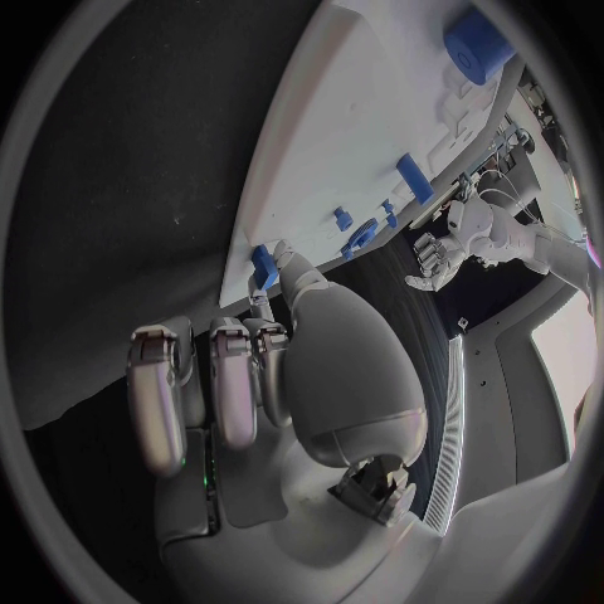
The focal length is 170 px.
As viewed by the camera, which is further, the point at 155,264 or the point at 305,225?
the point at 305,225

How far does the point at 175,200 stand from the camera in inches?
2.64

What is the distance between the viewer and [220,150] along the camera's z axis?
6.3 cm

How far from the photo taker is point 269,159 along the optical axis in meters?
0.068

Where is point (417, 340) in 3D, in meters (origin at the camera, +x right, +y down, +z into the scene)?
(1.070, 0.275, 1.277)

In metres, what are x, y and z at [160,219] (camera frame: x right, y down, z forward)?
(-0.072, -0.035, 0.068)

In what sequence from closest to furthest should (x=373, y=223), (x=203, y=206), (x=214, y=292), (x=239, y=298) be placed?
(x=203, y=206), (x=214, y=292), (x=239, y=298), (x=373, y=223)

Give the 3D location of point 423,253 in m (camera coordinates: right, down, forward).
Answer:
(0.300, -0.093, 0.332)

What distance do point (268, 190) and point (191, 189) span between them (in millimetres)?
40

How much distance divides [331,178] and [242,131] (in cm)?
5.6

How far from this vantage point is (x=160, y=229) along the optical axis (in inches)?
2.85

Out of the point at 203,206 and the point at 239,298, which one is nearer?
the point at 203,206

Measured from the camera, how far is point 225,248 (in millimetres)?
126

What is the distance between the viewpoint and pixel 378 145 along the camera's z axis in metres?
0.083

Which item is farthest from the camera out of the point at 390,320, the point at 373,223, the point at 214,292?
the point at 390,320

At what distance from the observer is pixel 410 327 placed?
4.152 feet

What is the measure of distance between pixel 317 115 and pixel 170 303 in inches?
6.21

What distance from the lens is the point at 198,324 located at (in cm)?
20.0

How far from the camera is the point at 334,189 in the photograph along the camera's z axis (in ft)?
0.343

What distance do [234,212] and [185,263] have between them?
0.157 ft

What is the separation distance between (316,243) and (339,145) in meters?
0.140

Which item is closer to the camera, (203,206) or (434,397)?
(203,206)

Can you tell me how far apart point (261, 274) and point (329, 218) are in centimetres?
7.0
